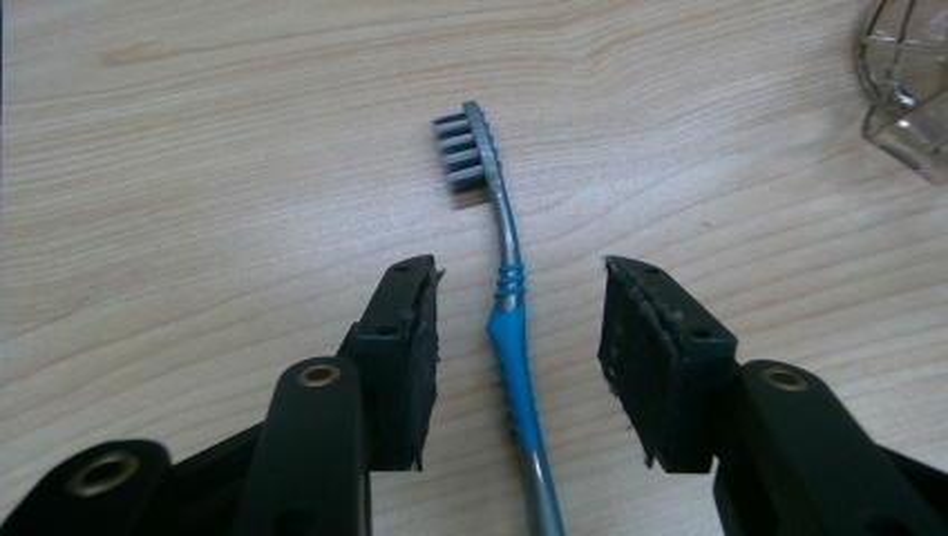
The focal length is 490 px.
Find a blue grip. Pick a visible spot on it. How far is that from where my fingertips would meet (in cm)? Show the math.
Where the fingertips would meet: at (515, 300), depth ≈ 11.4 cm
Blue grip: at (508, 320), depth ≈ 13.4 cm
Ahead = object depth − fingertip depth = 13.4 − 11.4 = 2.0 cm
Right of the fingertips ≈ 0.0 cm
Down from the fingertips ≈ 0.7 cm
Total distance = √(ahead² + right² + down²) = √(2.0² + 0.0² + 0.7²) = 2.1 cm
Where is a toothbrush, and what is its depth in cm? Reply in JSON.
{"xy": [461, 128], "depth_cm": 15.5}
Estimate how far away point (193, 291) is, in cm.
15.1
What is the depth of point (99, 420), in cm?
14.2
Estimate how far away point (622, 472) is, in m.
0.133
